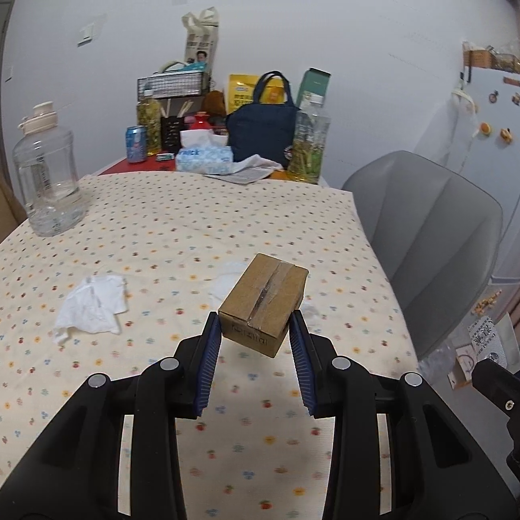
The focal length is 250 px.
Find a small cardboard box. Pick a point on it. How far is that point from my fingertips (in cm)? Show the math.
Where the fingertips would meet: pixel (252, 320), depth ≈ 13.1 cm
Small cardboard box: pixel (254, 313), depth ≈ 11.2 cm
Ahead = object depth - fingertip depth = 11.2 - 13.1 = -1.9 cm
Right of the fingertips ≈ 0.1 cm
Down from the fingertips ≈ -0.8 cm
Distance = √(ahead² + right² + down²) = √((-1.9)² + 0.1² + (-0.8)²) = 2.1 cm
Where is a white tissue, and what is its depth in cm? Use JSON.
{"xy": [90, 309], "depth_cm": 20.5}
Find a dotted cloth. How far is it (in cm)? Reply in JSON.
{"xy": [168, 232], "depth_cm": 35.5}
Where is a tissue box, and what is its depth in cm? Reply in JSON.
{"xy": [210, 159], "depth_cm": 54.8}
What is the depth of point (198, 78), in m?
0.679
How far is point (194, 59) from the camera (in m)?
0.682
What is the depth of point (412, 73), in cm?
67.5
